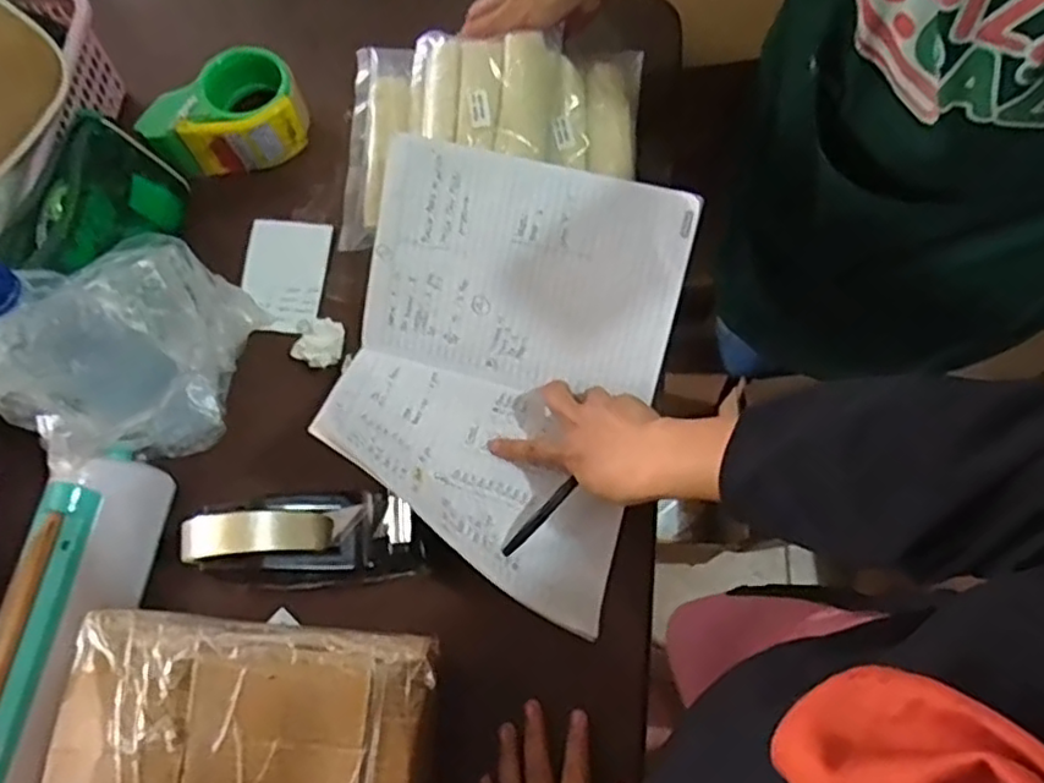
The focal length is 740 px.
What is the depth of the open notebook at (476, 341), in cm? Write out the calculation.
Edges: (640, 182), (537, 615)
True span ≈ 33.2 cm
Apparent span = √((640 − 537)² + (615 − 182)²) = 445 px
Depth = focal length × true span / apparent span = 740 × 33.2 / 445 = 55.2 cm
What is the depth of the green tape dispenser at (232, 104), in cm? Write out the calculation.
Edges: (134, 124), (309, 124)
True span ≈ 15.6 cm
Apparent span = 309 − 134 = 175 px
Depth = focal length × true span / apparent span = 740 × 15.6 / 175 = 66.0 cm
